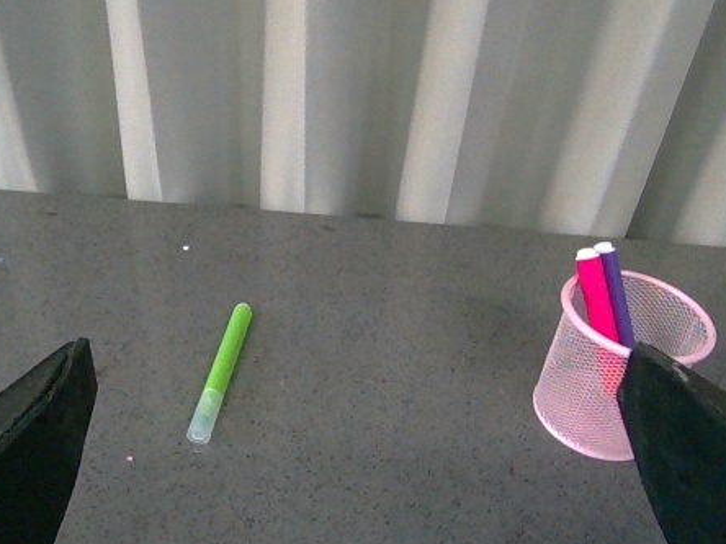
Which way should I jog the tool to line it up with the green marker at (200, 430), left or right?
Left

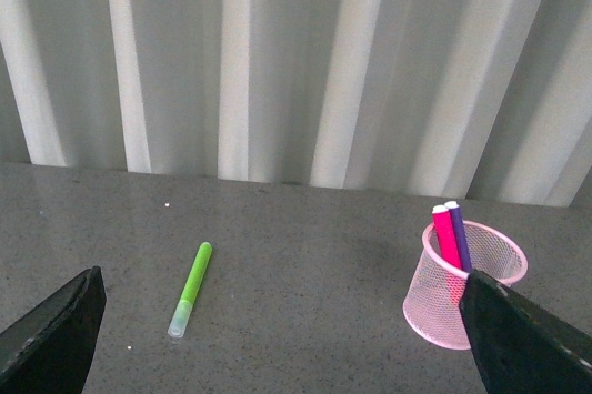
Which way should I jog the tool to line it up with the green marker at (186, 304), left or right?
Left

